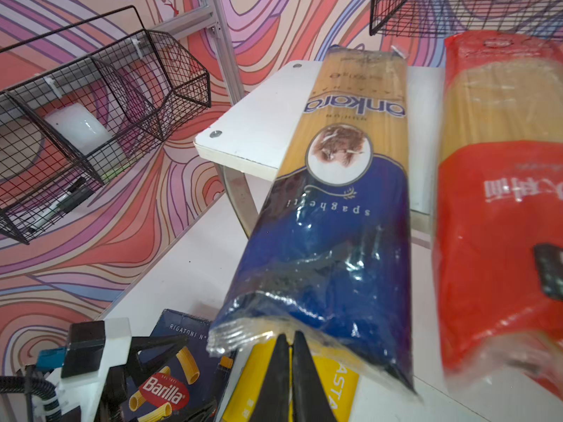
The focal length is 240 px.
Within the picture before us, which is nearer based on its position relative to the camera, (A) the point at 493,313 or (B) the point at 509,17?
(A) the point at 493,313

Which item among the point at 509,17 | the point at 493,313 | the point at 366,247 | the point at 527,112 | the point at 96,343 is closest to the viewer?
the point at 493,313

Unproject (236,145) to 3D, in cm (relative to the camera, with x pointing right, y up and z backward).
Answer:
(-4.1, 5.5, -21.5)

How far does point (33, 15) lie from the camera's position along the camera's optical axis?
14.15 inches

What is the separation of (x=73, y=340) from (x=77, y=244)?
400 millimetres

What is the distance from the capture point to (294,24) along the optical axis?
0.50 m

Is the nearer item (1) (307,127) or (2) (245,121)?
(1) (307,127)

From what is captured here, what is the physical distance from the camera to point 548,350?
0.242 ft

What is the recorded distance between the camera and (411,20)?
15.31 inches

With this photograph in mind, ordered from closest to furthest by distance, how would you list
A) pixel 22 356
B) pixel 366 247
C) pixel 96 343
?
pixel 366 247, pixel 96 343, pixel 22 356

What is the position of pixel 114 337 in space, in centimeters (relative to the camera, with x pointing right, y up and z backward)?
(-15.3, -10.8, -22.0)

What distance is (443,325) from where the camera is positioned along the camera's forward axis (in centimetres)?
8.6

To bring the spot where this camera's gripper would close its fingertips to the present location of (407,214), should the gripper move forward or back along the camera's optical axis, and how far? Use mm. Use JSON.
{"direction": "forward", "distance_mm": 32}

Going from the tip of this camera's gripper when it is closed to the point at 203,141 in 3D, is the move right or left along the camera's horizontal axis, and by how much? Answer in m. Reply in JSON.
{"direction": "left", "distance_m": 0.076}

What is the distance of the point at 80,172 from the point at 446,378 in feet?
1.63

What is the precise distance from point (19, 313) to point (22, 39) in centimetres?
45.3

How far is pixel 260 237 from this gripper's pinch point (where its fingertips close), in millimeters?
48

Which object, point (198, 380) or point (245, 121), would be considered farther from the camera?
point (198, 380)

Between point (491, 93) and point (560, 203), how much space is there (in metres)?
0.10

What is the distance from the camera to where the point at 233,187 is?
0.887ft

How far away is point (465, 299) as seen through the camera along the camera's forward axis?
3.24 inches

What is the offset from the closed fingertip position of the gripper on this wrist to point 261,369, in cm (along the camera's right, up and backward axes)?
(-3.2, -19.0, -29.0)

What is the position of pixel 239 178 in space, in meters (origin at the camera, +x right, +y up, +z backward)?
(-0.048, 0.034, -0.271)

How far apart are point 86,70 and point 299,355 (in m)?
0.54

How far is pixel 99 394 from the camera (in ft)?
0.72

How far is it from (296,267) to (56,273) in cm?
61.3

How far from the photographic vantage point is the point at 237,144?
0.22 meters
